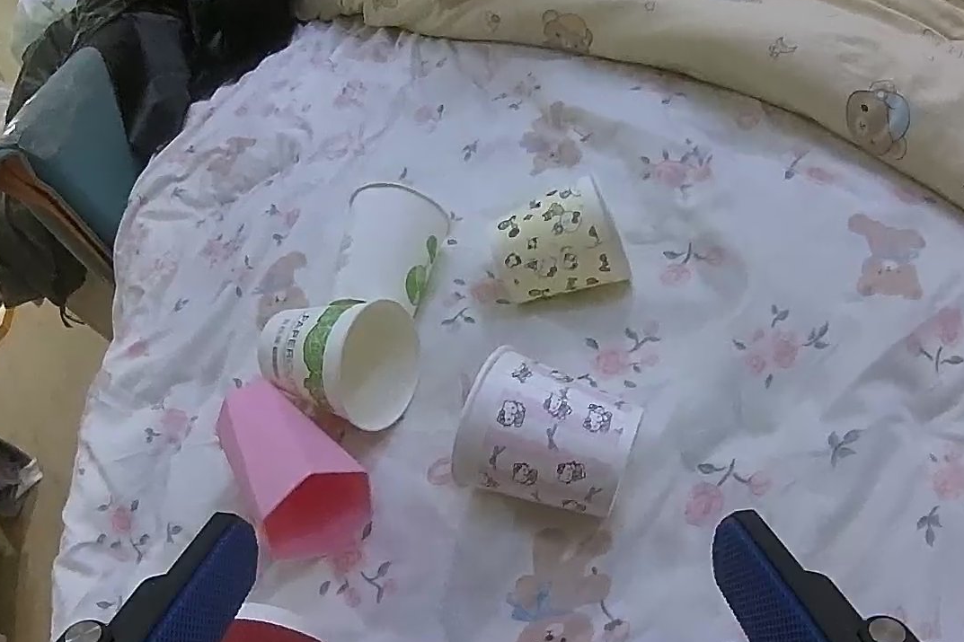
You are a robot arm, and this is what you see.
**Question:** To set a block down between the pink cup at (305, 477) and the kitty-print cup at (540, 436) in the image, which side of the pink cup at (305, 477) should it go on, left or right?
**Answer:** right

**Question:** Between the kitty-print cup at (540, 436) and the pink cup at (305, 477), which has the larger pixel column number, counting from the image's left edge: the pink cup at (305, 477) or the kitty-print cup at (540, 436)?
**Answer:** the kitty-print cup

